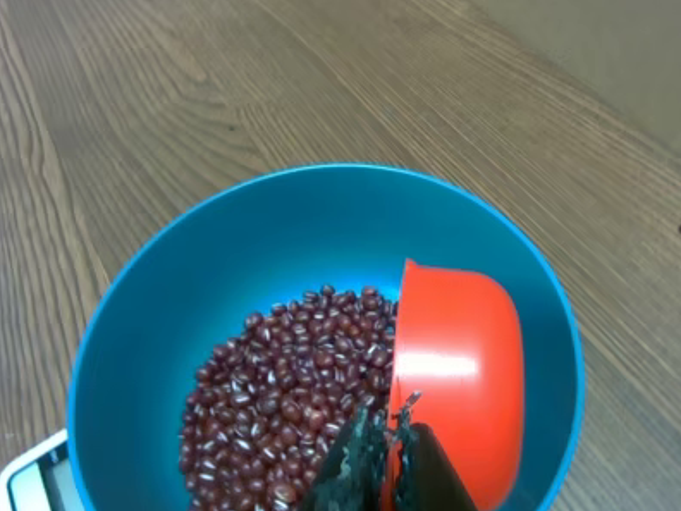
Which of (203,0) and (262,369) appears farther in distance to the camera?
(203,0)

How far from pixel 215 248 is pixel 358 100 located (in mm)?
234

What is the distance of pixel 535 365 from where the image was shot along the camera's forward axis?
201mm

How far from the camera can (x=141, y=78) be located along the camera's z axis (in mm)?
467

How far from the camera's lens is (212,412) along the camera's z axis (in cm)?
23.5

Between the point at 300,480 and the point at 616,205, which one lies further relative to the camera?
the point at 616,205

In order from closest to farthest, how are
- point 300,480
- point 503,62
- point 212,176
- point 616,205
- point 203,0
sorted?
point 300,480, point 616,205, point 212,176, point 503,62, point 203,0

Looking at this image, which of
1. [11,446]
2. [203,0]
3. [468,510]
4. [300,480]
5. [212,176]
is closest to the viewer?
[468,510]

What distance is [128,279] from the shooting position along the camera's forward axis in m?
0.21

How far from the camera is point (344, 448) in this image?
0.264 feet

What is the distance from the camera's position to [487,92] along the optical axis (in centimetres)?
43.2

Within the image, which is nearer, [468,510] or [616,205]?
[468,510]

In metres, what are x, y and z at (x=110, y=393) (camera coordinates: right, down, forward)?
(-0.078, 0.047, 0.203)

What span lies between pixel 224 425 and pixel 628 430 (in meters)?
0.19

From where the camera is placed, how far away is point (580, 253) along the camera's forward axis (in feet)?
1.08

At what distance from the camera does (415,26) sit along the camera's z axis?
1.627ft

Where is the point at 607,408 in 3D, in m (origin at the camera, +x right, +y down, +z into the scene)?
(0.135, 0.077, 0.269)

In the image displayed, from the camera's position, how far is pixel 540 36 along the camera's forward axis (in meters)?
0.45

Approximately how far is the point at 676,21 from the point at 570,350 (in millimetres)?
279

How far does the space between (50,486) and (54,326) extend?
0.10 metres

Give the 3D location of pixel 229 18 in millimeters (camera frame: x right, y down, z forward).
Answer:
(-100, -218, 521)

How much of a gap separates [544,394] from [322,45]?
384 mm

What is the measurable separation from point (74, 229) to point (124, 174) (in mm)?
52
